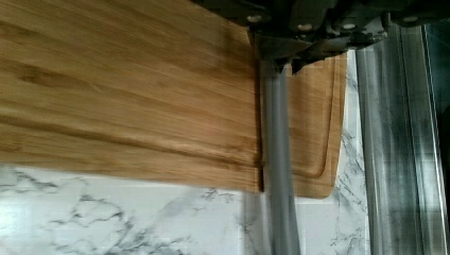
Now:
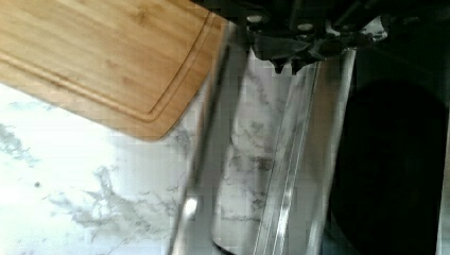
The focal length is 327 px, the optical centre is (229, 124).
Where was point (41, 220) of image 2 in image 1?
out of view
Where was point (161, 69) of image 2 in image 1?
[313, 107]
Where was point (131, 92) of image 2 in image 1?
[298, 146]
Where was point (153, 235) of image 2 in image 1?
out of view
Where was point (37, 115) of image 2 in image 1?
[201, 209]
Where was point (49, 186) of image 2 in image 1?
out of view
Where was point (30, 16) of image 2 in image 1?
[178, 70]
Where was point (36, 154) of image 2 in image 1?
out of view
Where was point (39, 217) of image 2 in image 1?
out of view
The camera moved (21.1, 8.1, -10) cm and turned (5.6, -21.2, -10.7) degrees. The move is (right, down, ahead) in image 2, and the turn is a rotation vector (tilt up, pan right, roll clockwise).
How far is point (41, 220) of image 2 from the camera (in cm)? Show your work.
In image 1: out of view, so can't triangulate
Depth: about 28.0 cm
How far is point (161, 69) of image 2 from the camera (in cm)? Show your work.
In image 1: (313, 107)
Lens distortion: small
Corrected for the turn = (313, 107) rotated by (-5.6, 21.2, 10.7) degrees = (462, 171)
Shift in x = 462 - 161 = 301 px
Pixels from centre = 462 - 229 = 233 px
Depth = (focal length * move right - pixels from centre * move ahead) / shift = (327 * 21.1 - 233 * (-10)) / 301 = (6899.7 - (-2330)) / 301 = 9229.7 / 301 = 30.7 cm
